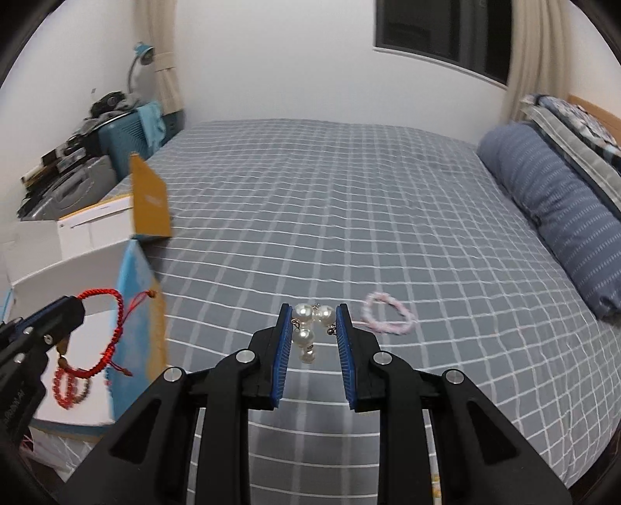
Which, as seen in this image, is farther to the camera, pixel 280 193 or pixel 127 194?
pixel 280 193

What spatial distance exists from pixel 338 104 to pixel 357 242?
829mm

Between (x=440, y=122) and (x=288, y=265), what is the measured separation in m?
1.050

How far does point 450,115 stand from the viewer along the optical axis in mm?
875

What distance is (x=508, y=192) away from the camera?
0.674m

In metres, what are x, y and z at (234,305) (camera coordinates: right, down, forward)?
(-0.115, 0.072, 0.316)

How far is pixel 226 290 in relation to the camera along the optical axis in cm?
33.5

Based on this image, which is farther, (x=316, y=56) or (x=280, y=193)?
(x=316, y=56)

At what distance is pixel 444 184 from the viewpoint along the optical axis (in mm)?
676

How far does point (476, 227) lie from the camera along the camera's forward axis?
509 millimetres

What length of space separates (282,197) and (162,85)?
0.951 metres

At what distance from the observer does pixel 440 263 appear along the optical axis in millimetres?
399

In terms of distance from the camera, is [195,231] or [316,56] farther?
[316,56]

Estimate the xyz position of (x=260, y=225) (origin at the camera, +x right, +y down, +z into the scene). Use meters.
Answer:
(-0.113, -0.055, 0.469)

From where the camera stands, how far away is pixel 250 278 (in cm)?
35.7

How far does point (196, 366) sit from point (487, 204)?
32.77 inches

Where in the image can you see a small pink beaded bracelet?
(388, 313)

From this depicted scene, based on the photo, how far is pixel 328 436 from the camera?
195 millimetres
